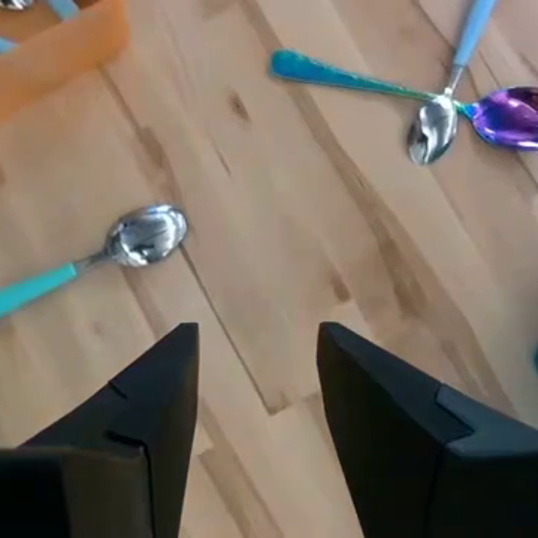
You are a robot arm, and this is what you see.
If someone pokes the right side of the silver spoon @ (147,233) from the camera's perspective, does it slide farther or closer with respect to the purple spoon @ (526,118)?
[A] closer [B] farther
B
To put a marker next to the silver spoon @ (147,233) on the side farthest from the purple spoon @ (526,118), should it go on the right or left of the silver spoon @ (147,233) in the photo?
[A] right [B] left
B
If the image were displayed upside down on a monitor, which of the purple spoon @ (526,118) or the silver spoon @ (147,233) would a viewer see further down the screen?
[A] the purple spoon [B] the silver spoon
A
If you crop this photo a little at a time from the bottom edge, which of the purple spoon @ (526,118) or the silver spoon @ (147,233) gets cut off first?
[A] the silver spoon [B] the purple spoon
A
